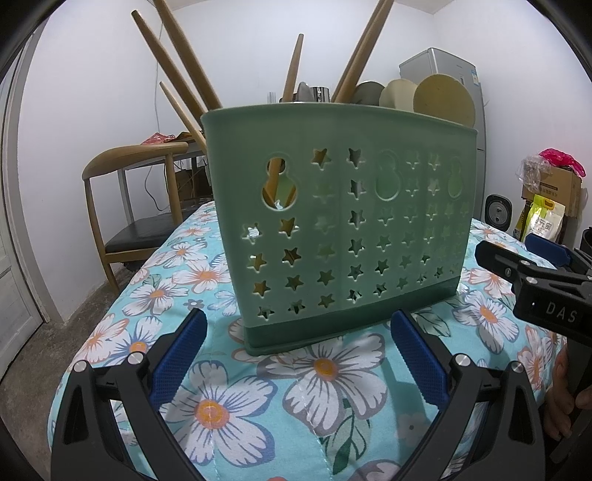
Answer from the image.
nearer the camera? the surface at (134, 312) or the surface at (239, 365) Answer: The surface at (239, 365)
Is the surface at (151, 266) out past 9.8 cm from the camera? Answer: Yep
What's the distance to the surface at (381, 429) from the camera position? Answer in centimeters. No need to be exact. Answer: 7 cm
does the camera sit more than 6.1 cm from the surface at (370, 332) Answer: Yep
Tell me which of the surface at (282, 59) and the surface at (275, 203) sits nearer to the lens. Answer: The surface at (275, 203)
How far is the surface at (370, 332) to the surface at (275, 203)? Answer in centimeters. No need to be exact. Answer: 10 cm
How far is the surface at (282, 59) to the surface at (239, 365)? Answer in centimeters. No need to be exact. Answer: 240 cm
